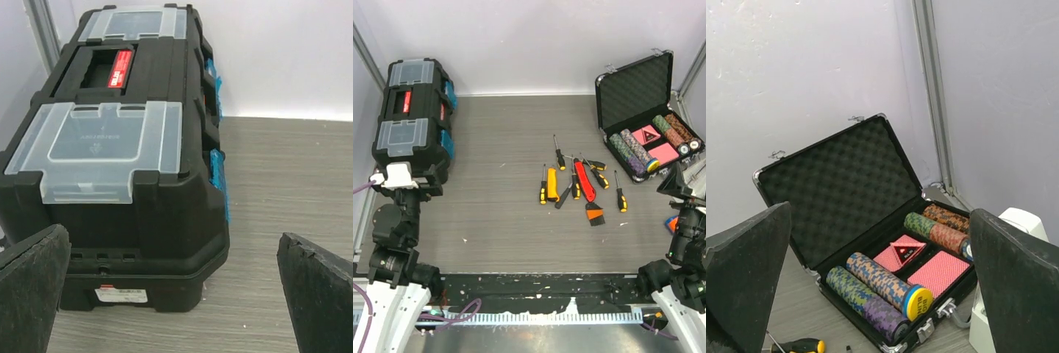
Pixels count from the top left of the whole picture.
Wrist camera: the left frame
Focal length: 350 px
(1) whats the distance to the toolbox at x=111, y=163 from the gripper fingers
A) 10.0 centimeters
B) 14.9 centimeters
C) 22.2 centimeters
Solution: B) 14.9 centimeters
